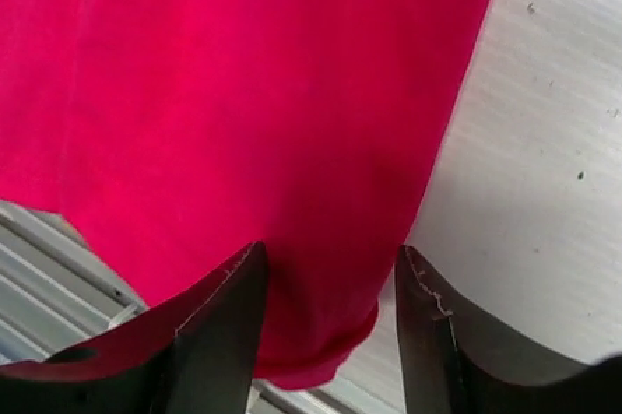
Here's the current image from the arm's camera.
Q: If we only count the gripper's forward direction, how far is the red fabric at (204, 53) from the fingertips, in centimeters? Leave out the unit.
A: 4.5
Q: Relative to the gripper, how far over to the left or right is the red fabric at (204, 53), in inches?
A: 1.4 left
